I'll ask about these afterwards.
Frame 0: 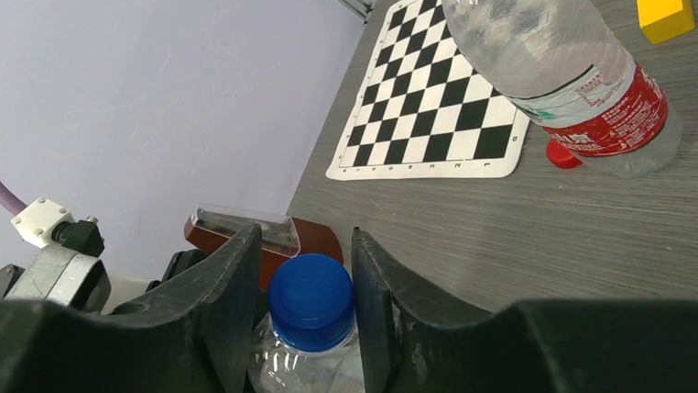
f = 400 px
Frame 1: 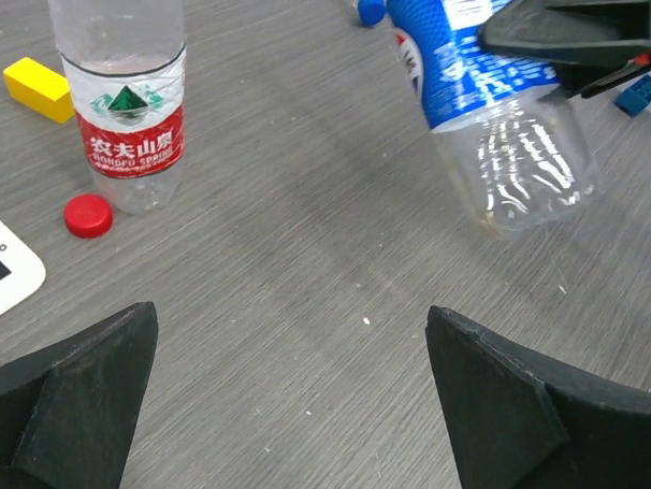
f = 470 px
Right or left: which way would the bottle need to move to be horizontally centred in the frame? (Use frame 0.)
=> Left
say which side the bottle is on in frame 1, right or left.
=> Left
